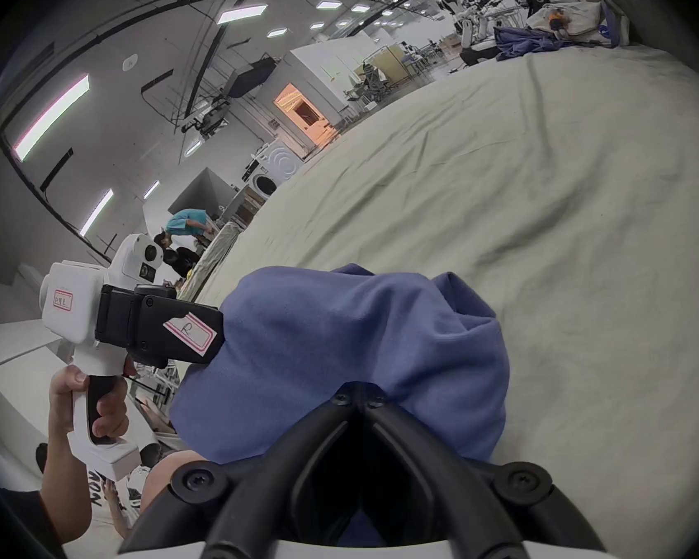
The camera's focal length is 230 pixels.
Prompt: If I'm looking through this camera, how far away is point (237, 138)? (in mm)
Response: Maybe 6360 millimetres.

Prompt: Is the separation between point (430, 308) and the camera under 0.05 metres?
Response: No

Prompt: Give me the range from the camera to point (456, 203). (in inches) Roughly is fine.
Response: Roughly 7 inches.

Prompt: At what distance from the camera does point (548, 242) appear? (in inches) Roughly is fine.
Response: Roughly 4 inches.

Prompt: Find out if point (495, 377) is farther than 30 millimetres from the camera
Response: Yes

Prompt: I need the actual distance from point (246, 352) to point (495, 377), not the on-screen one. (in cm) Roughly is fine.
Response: 12 centimetres or so.

